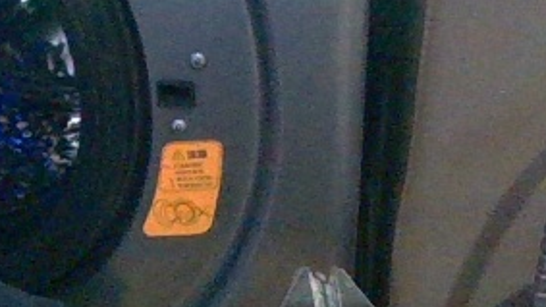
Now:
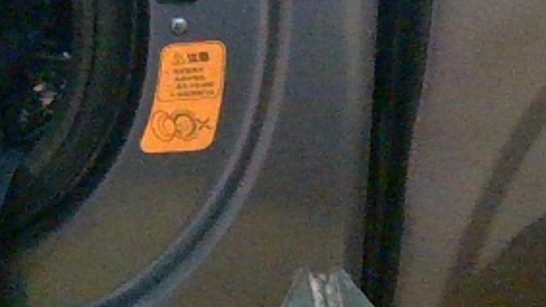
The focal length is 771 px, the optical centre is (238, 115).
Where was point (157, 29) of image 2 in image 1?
[158, 130]
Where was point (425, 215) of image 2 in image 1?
[409, 289]
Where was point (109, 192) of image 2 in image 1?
[113, 269]
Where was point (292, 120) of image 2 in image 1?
[284, 209]
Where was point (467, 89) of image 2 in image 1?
[448, 180]
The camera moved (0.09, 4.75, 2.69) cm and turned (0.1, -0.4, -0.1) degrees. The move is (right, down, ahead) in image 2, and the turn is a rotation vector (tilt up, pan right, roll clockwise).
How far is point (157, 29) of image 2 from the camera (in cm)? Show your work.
Match in image 1: (158, 130)
Lens distortion: small
With the camera's turn undone = (158, 130) rotated by (-0.1, 0.4, 0.1) degrees = (163, 131)
Parallax in y = 131 − 29 = 102 px
Pixels from centre = 131 − 115 = 16 px
Depth = (focal length × move down − pixels from centre × move ahead) / parallax = (771 × 4.75 − 16 × 2.69) / 102 = (3662.25 − 43.04) / 102 = 3619.21 / 102 = 35.5 cm
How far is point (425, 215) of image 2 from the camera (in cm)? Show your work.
Match in image 1: (409, 289)
Lens distortion: small
With the camera's turn undone = (409, 289) rotated by (-0.1, 0.4, 0.1) degrees = (414, 291)
Parallax in y = 291 − 215 = 76 px
Pixels from centre = 291 − 115 = 176 px
Depth = (focal length × move down − pixels from centre × move ahead) / parallax = (771 × 4.75 − 176 × 2.69) / 76 = (3662.25 − 473.44) / 76 = 3188.81 / 76 = 42.0 cm
